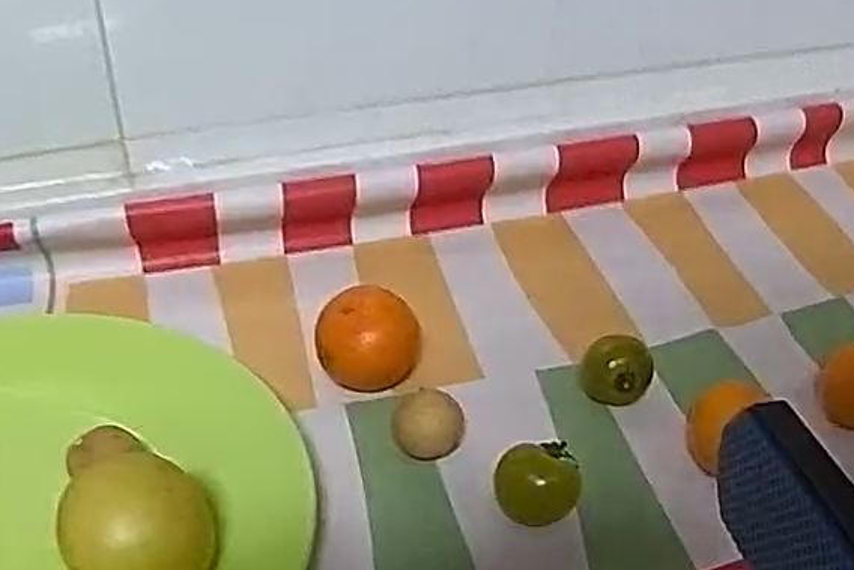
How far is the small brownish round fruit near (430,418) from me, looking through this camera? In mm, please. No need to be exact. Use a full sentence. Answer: The distance from the camera to the small brownish round fruit near (430,418) is 317 mm.
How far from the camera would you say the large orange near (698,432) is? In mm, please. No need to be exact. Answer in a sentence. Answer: The camera's distance to the large orange near (698,432) comes out to 299 mm.
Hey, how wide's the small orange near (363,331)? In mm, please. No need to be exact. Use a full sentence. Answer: Side to side, the width of the small orange near (363,331) is about 41 mm.
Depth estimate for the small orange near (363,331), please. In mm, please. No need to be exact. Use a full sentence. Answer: The camera depth at the small orange near (363,331) is 348 mm.
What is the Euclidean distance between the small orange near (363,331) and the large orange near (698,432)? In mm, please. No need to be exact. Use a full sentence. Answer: Taking depth into account, the small orange near (363,331) and the large orange near (698,432) are 131 mm apart.
